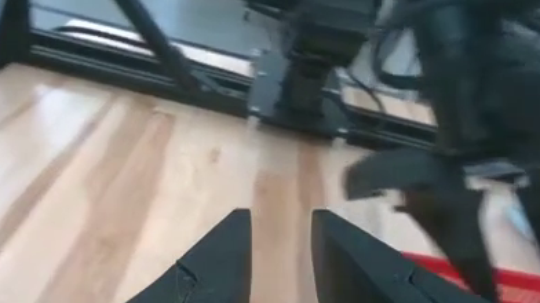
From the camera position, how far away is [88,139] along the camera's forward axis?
0.45m

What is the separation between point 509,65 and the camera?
0.865ft

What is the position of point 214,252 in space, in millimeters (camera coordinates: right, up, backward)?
(-10, -18, -80)

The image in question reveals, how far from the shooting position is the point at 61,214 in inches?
14.03

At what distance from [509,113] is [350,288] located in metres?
0.21

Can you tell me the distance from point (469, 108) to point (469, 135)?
17 millimetres

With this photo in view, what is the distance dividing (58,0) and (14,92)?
2.58m

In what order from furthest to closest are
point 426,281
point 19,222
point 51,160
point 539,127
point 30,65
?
1. point 30,65
2. point 51,160
3. point 19,222
4. point 539,127
5. point 426,281

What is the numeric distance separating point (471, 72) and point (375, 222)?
22.4 cm

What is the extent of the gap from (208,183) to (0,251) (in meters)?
0.19

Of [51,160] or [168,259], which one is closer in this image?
[168,259]

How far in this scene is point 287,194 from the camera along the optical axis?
1.493 ft

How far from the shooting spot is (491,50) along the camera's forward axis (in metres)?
0.27

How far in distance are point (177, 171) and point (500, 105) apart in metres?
0.29

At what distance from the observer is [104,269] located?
1.065 feet

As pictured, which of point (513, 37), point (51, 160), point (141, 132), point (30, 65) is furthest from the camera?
point (30, 65)

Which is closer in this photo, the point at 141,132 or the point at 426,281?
the point at 426,281

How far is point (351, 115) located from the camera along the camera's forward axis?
587 mm

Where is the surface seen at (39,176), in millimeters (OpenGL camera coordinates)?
(-205, -23, -383)

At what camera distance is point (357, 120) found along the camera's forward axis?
587 mm

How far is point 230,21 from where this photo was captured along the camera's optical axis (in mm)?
3000

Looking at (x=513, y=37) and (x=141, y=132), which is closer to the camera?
(x=513, y=37)

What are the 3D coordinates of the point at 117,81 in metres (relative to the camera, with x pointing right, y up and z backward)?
(-0.188, 0.086, -0.540)
